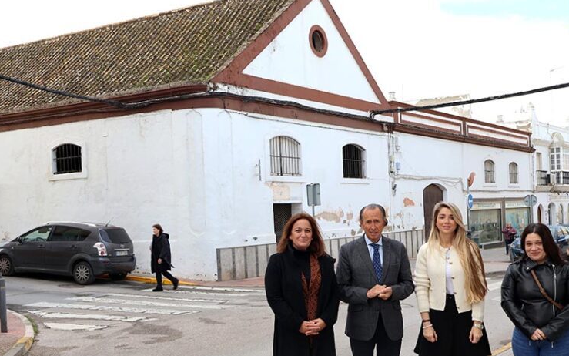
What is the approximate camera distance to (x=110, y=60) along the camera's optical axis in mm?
20918

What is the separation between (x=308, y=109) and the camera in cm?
2075

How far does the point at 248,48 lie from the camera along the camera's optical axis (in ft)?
60.9

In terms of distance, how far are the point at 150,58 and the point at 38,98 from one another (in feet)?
12.9

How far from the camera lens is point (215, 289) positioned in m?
15.9

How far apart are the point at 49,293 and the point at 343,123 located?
1155 cm

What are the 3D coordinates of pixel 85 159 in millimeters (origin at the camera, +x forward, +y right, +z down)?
(19323, -5794, -550)

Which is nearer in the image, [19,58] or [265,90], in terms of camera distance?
[265,90]

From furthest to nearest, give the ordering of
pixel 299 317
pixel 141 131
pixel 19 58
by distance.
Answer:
pixel 19 58, pixel 141 131, pixel 299 317

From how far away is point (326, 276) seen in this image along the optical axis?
5077 millimetres

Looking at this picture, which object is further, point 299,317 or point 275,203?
point 275,203

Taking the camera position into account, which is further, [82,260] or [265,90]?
[265,90]

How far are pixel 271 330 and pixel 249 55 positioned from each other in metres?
10.4

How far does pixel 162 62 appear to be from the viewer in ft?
63.5

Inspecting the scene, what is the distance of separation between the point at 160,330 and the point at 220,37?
1141 centimetres

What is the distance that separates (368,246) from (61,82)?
17350 mm

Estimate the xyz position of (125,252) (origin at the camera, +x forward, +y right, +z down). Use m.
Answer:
(16.68, -3.99, 1.87)

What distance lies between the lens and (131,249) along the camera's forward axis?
16959mm

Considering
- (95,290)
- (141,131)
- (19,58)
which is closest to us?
(95,290)

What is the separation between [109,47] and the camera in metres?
21.8

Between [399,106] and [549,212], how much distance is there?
716 inches

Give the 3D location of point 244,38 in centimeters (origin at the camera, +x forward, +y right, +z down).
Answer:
(1916, -116, -404)

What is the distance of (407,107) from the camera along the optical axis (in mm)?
25493
